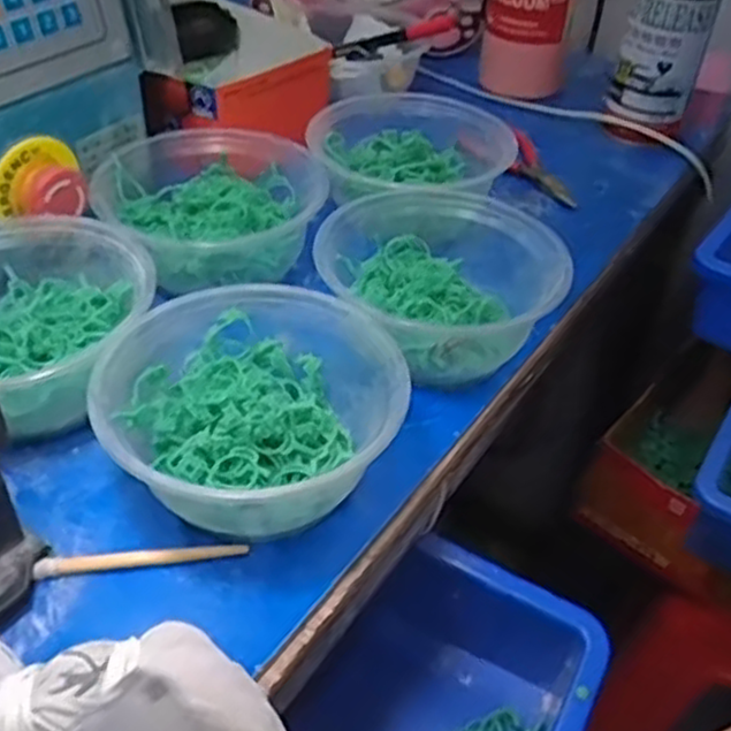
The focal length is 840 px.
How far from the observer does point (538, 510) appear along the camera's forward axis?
119.9 cm

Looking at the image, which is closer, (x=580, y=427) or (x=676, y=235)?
(x=676, y=235)

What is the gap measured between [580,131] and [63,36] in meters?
0.410

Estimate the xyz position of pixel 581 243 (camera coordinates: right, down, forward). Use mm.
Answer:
(155, -88, 604)

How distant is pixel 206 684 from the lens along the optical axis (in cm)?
29.4

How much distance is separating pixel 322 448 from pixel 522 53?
1.524 feet

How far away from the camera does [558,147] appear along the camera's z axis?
26.24 inches

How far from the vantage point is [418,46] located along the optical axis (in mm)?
720

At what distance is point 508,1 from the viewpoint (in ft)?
2.274

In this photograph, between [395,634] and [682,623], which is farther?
[682,623]

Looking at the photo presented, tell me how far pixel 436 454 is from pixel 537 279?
0.388 feet

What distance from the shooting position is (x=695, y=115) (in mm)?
669

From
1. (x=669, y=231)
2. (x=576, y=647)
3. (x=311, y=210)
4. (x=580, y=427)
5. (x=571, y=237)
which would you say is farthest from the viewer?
(x=580, y=427)

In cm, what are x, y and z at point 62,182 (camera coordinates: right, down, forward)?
(-16.7, -10.1, 47.0)

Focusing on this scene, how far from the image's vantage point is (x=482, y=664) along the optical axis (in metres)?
0.485

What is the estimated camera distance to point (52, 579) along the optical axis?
36.2 centimetres

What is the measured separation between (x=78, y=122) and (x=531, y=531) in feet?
2.988

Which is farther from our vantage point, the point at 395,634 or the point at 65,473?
the point at 395,634

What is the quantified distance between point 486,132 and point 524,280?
0.149 metres

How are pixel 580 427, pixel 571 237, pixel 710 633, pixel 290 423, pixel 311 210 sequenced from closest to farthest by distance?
pixel 290 423
pixel 311 210
pixel 571 237
pixel 710 633
pixel 580 427

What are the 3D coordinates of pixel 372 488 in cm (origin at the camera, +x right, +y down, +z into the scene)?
(0.3, 5.9, 40.7)

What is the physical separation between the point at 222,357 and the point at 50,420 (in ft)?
0.284

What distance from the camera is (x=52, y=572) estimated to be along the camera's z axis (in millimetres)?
359
